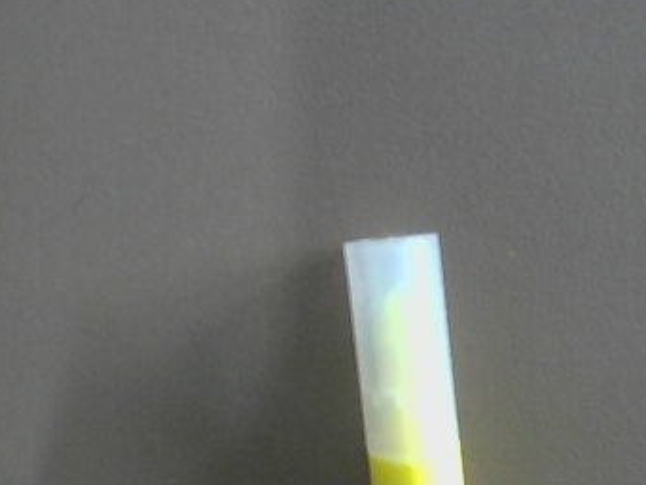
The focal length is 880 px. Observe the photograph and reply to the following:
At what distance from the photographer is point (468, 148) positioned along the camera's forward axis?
0.494ft

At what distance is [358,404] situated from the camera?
0.153 metres

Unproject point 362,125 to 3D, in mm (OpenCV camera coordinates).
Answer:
(7, -20, 151)

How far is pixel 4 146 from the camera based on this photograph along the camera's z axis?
154 mm

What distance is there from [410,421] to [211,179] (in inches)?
2.10

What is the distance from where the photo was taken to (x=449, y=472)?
5.59 inches

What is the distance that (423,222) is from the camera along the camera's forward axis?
0.497ft

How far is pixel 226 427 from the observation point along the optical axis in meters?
0.154

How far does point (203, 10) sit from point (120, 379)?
0.065 m

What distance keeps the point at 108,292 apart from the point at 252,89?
0.043 metres

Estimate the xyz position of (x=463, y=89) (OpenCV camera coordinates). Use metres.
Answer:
(0.024, -0.026, 0.150)

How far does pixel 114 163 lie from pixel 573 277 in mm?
82

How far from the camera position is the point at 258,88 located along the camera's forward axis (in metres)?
0.152

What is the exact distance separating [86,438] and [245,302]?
3.7cm

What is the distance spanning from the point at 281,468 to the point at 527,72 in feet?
0.267

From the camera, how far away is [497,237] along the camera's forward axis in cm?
15.1

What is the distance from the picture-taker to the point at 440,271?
0.147m

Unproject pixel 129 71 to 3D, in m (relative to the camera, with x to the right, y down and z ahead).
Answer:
(-0.033, -0.029, 0.153)
